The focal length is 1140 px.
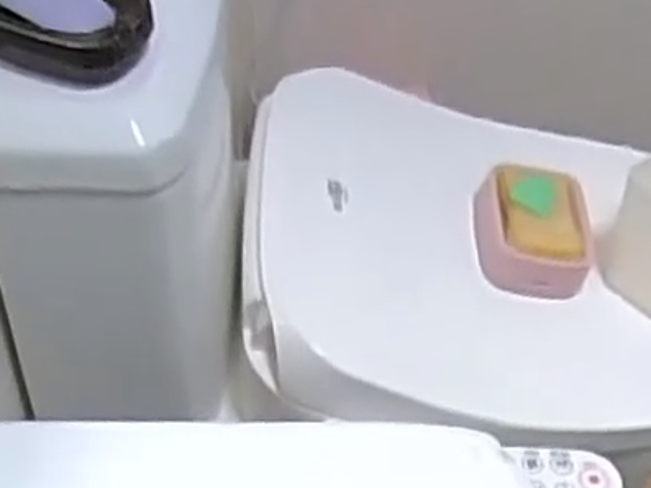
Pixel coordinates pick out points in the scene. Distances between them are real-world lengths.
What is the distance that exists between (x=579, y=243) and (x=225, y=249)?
0.971ft

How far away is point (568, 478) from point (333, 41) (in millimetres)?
924

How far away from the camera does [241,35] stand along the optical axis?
157.1cm

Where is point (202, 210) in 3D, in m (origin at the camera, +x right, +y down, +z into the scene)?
(-0.102, -0.027, 0.937)

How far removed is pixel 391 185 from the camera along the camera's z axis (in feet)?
3.347

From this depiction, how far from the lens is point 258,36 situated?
1583 millimetres

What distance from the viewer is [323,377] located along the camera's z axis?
0.892 m

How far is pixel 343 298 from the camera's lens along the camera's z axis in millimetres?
934

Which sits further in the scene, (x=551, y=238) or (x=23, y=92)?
(x=551, y=238)

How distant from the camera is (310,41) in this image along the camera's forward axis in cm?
163.5

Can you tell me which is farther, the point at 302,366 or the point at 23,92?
the point at 302,366

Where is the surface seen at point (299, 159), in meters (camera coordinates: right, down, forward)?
(-0.023, -0.071, 0.973)

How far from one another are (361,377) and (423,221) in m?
0.180

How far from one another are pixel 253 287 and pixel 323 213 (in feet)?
0.359

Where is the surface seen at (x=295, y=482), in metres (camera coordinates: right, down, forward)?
(-0.014, 0.116, 0.547)

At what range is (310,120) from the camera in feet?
3.322

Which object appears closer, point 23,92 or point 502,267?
point 23,92

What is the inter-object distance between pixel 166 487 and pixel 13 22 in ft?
1.135

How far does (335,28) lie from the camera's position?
1632 millimetres

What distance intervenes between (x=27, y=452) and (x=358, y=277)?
17.46 inches

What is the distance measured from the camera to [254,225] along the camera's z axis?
3.029 feet
